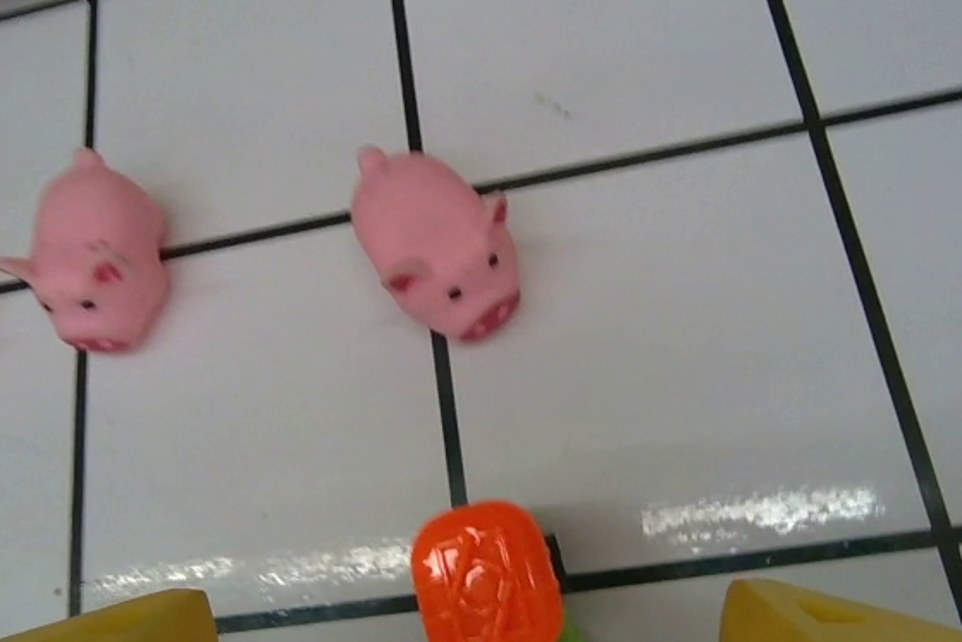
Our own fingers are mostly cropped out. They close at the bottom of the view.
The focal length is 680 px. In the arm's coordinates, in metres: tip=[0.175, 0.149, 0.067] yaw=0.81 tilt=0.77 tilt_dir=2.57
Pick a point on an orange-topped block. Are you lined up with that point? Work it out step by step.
Orange-topped block: pixel (489, 589)
Where the gripper would land, going straight down: (494, 614)
Gap right in the picture ≈ -0.001 m
Gap up in the picture ≈ 0.004 m
Picture right, in the arm's axes = (cos(yaw), sin(yaw)) = (cos(0.81), sin(0.81)) = (0.689, 0.724)
Picture up, in the arm's axes = (-sin(yaw), cos(yaw)) = (-0.724, 0.689)
Move = gap right × picture right + gap up × picture up = -0.001 × (0.689, 0.724) + 0.004 × (-0.724, 0.689) = (-0.004, 0.002) m
Goal = tip + move = (0.175, 0.149) + (-0.004, 0.002) = (0.171, 0.151) m
Length of the move = √((-0.004)² + 0.002²) = 0.004 m
Lined up (within 0.02 m)? 0.004 < 0.02, so yes
